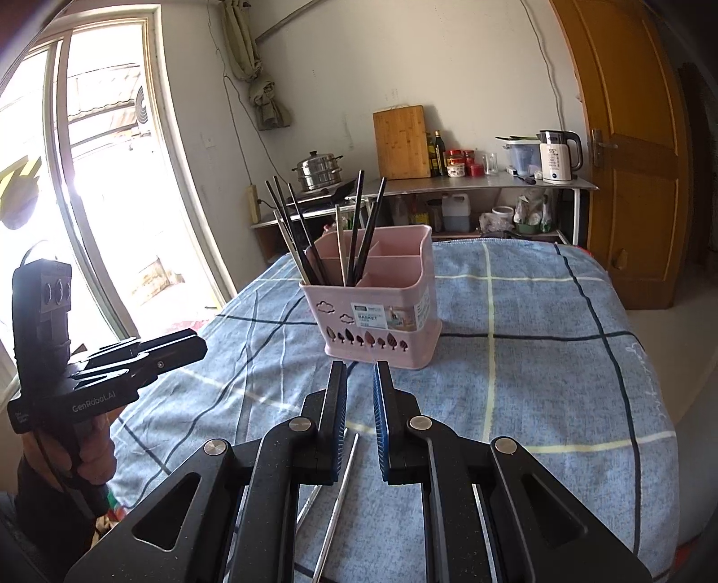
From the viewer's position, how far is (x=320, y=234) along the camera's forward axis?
5.069 feet

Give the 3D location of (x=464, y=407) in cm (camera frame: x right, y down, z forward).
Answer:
(10.5, 10.4, 24.3)

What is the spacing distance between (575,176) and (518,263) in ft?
3.10

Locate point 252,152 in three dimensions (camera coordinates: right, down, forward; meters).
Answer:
(-0.640, -0.910, 1.431)

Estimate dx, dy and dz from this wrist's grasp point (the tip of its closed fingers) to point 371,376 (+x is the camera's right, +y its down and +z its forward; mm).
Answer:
(16, 51, 183)

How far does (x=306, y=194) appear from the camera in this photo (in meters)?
1.38

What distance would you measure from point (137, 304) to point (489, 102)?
432.2cm

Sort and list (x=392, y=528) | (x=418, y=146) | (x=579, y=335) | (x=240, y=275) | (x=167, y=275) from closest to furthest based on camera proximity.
(x=392, y=528), (x=579, y=335), (x=418, y=146), (x=240, y=275), (x=167, y=275)

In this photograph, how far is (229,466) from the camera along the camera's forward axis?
0.06 metres

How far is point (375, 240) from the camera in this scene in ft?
1.13

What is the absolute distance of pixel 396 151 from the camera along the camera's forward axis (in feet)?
4.58

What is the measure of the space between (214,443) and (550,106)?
1.78 m

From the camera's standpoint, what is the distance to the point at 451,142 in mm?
1301

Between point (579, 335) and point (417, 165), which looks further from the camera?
point (417, 165)

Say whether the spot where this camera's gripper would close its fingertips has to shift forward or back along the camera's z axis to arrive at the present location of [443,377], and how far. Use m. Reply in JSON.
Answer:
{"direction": "forward", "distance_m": 0.153}

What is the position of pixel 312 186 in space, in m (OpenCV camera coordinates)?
(-0.248, -0.629, 1.409)

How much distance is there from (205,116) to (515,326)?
1.66m

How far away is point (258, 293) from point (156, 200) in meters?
3.04

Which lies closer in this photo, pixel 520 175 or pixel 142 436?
pixel 142 436

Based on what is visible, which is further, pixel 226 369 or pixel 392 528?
pixel 226 369

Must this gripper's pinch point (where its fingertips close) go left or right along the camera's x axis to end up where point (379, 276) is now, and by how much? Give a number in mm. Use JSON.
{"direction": "right", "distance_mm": 24}

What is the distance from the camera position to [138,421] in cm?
30.1

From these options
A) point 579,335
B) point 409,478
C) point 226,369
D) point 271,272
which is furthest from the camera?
point 271,272

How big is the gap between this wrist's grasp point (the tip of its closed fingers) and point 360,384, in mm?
185

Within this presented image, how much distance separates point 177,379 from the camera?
1.253ft

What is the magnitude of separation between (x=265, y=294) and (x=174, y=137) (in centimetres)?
120.4

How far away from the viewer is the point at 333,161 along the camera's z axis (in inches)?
54.28
